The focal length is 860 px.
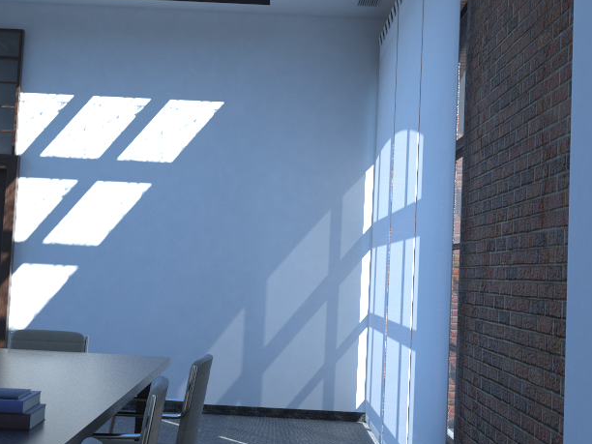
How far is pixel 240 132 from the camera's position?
8.52 metres

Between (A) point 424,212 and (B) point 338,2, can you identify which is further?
(B) point 338,2

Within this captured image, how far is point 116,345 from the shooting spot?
8.36 m

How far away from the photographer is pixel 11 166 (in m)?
8.35

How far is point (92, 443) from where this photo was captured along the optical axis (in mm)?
2255

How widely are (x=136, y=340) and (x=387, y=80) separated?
3.46 meters

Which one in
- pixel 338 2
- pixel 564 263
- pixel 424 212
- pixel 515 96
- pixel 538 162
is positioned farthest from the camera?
pixel 338 2

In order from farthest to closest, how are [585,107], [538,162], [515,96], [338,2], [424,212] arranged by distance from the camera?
[338,2], [424,212], [515,96], [538,162], [585,107]

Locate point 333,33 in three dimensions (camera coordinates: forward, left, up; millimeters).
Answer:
(8606, -372, 1896)

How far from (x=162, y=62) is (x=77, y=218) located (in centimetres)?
177

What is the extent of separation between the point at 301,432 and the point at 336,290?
4.89 ft

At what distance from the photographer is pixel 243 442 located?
7.05m

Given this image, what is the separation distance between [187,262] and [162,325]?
659 millimetres

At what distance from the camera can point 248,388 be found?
27.5ft

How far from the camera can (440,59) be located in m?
5.22

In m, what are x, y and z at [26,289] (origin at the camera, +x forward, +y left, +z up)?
(8.37, 2.66, -0.67)

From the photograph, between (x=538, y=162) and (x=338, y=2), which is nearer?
(x=538, y=162)

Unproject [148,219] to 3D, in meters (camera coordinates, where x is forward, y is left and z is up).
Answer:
(8.44, 1.46, 0.03)

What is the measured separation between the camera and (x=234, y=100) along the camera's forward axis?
8539 millimetres

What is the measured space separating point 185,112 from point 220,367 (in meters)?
2.54

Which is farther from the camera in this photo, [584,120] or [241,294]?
[241,294]

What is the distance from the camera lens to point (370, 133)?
856 centimetres

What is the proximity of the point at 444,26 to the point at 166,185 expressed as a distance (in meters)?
4.05
